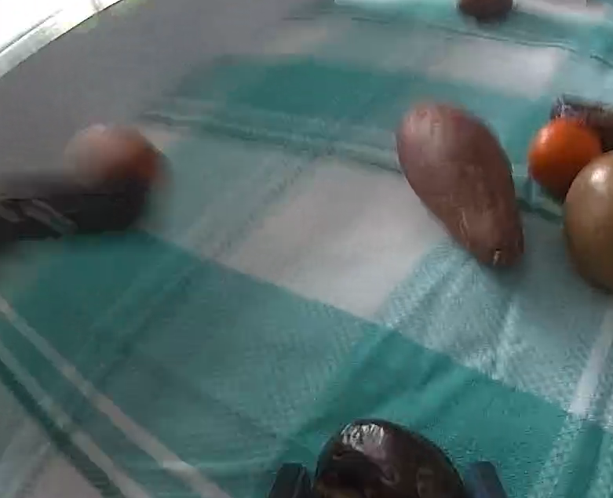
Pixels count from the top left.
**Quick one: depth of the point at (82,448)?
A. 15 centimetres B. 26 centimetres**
A

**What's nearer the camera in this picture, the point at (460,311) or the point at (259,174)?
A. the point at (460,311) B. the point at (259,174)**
A

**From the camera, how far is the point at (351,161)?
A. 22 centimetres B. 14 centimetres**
A

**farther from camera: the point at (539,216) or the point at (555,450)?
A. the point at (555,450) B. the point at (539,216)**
B

